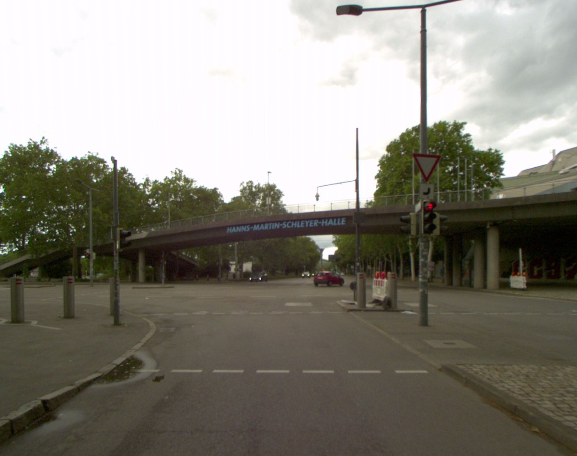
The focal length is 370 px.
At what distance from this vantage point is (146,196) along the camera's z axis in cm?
5542

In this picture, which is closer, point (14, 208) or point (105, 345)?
point (105, 345)

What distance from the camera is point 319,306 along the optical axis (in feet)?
53.3

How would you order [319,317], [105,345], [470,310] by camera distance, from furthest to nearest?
[470,310] → [319,317] → [105,345]

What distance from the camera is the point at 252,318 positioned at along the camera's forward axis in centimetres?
1263

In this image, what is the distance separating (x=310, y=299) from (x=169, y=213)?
36.4 metres

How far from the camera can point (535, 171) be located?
80.4 metres

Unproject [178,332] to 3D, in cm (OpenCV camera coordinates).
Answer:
(-317, 297, 1010)

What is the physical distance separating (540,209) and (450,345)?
78.8 feet

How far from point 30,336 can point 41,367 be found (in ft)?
11.8

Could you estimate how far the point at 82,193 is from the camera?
4137cm

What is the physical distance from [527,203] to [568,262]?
12.5m

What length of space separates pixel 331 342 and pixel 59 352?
582 centimetres

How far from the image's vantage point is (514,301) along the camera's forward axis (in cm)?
1944

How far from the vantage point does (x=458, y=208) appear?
29.1 m

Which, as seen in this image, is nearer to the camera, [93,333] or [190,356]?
[190,356]

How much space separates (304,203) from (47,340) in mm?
28448

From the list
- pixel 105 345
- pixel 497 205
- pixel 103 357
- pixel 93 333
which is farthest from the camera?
pixel 497 205

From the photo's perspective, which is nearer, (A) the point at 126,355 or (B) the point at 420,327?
(A) the point at 126,355

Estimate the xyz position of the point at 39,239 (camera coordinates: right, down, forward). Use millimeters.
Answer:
(-27959, 1323, 40490)

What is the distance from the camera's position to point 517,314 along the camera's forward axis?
13.7 m

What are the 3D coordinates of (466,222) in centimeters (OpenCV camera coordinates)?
(1379, -28, 3018)

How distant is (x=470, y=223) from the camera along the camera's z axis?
30.8 meters
